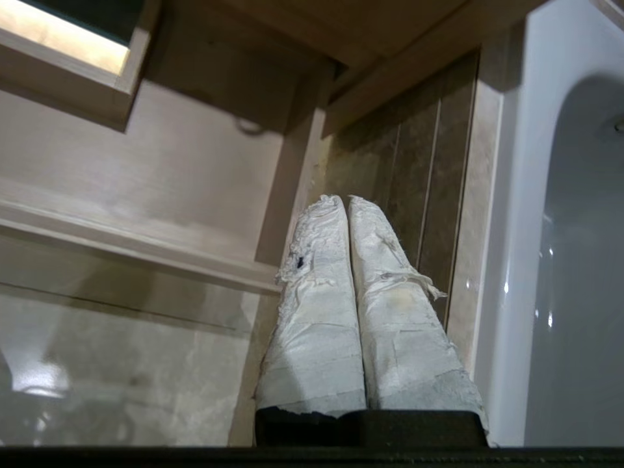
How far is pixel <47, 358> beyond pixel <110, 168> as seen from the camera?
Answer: By about 14.1 cm.
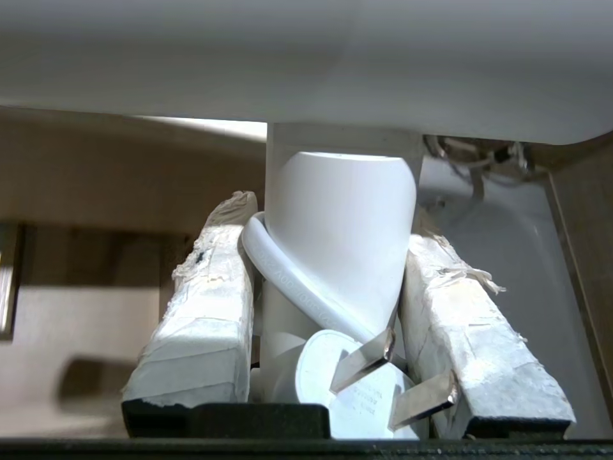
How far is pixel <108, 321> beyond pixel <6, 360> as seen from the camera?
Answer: By about 10.7 cm.
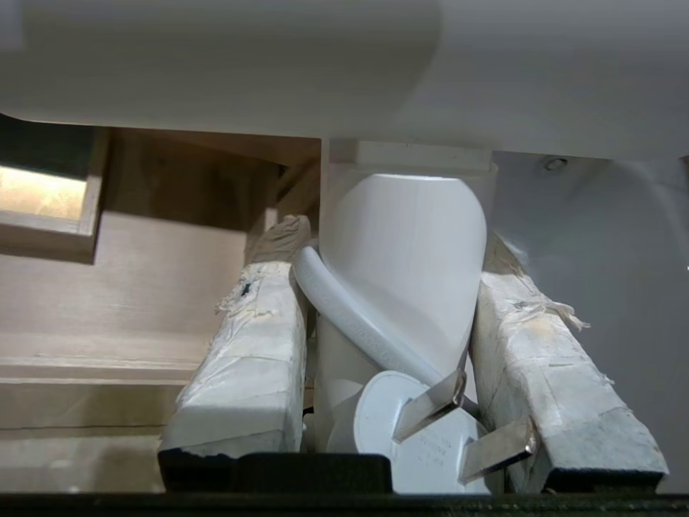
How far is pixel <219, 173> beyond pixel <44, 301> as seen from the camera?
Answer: By about 20.6 cm.
